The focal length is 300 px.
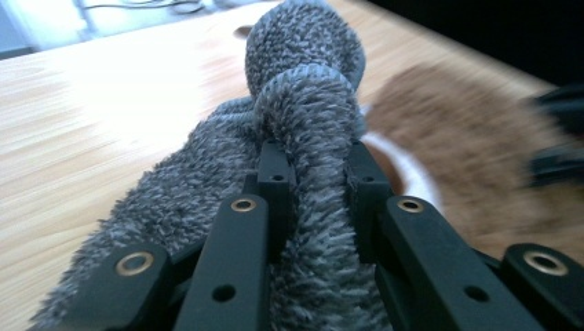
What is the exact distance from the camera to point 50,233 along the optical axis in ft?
0.684

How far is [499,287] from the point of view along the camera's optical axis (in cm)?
5.1

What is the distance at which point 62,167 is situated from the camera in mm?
248

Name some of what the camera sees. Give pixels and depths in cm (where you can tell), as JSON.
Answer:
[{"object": "white muzzle", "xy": [405, 168]}, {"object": "grey fuzzy cloth", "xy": [303, 124], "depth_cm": 9.9}]

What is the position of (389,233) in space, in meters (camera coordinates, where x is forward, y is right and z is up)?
(0.073, 0.024, -0.017)

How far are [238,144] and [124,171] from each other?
0.167 m

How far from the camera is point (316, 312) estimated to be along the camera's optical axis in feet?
0.263

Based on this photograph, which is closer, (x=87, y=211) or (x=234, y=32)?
(x=87, y=211)

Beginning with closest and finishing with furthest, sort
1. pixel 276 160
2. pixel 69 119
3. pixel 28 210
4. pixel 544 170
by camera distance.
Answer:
pixel 276 160 → pixel 544 170 → pixel 28 210 → pixel 69 119

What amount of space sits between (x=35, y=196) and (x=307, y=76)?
0.243m

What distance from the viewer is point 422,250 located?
6.1 centimetres

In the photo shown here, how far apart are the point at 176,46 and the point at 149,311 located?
0.414 meters

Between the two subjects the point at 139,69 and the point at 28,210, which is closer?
the point at 28,210

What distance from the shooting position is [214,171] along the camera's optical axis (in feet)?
0.414

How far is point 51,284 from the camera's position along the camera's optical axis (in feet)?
0.612

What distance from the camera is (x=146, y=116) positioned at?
299mm

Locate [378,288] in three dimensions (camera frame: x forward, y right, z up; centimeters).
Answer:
(7.8, 2.2, -3.2)

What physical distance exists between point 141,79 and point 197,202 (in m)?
0.287
